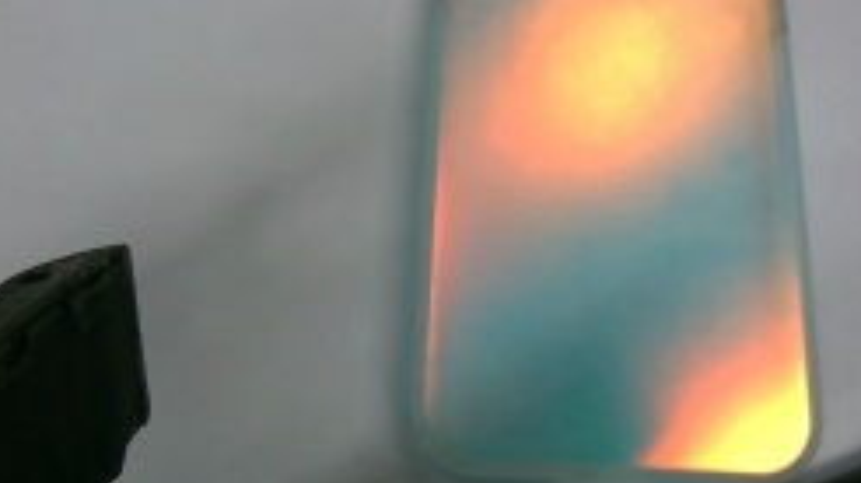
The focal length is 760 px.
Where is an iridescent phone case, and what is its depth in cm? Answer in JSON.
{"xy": [617, 316], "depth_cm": 14.8}
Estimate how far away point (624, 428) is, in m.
0.142
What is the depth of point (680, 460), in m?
0.140
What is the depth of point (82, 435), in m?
0.076
